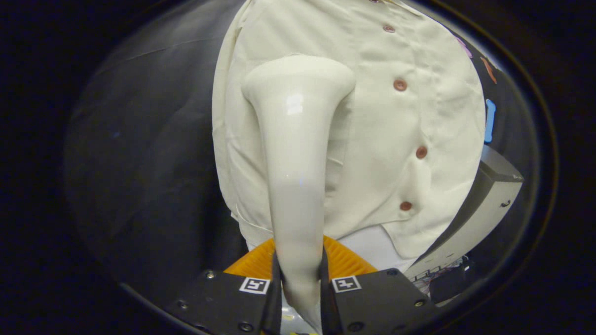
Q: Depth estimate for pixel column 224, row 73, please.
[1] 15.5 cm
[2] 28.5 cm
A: 1
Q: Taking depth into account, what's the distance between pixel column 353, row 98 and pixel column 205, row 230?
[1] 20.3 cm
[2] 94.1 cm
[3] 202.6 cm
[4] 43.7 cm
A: 4
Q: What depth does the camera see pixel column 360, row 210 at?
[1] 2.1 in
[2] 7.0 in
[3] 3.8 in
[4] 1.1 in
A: 2
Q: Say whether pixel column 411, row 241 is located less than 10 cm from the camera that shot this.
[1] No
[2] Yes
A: 1
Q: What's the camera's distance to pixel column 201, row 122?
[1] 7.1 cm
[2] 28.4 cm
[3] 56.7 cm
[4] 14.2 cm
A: 2
